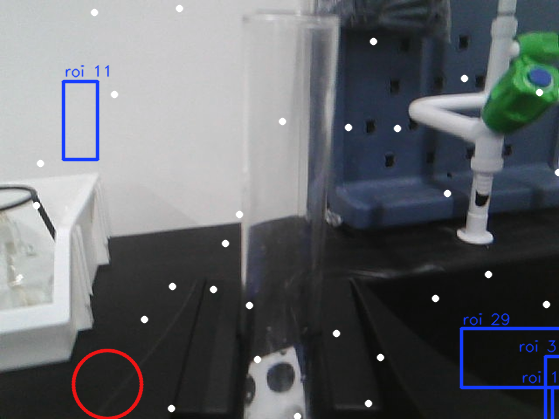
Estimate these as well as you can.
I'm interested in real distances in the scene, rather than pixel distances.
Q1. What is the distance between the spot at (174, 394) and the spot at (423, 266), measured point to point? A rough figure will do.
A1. 49 cm

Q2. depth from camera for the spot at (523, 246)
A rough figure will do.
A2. 55 cm

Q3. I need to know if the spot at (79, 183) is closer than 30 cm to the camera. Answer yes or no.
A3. no

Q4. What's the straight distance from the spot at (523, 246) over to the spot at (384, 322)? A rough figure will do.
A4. 55 cm

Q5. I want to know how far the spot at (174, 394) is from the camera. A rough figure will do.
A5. 7 cm

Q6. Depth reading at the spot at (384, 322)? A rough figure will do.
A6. 9 cm

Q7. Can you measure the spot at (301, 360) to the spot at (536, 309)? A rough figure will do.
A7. 57 cm

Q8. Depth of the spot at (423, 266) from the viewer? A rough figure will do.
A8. 52 cm

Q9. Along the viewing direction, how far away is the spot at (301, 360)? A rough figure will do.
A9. 9 cm

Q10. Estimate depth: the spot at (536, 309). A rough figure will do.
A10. 55 cm

